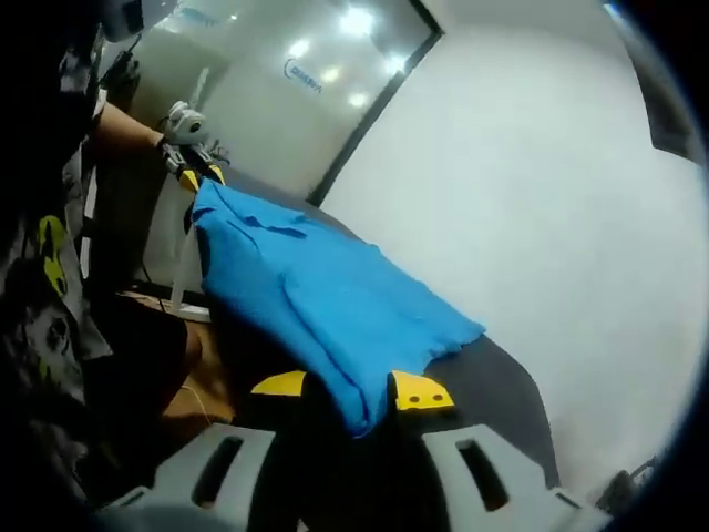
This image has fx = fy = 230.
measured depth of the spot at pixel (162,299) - 89.9 centimeters.
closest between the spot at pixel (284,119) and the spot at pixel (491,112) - The spot at pixel (491,112).
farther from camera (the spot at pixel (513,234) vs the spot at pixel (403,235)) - The spot at pixel (403,235).
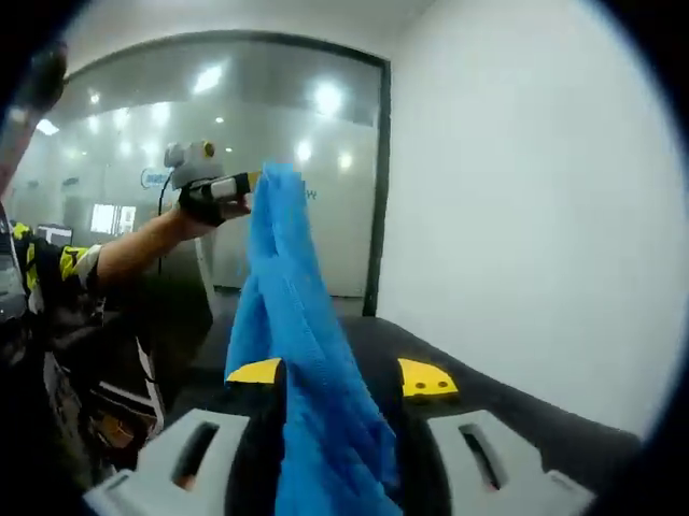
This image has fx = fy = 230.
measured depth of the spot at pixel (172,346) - 82.7 centimeters.
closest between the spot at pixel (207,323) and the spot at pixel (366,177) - The spot at pixel (207,323).
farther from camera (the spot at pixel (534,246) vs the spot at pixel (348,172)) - The spot at pixel (348,172).
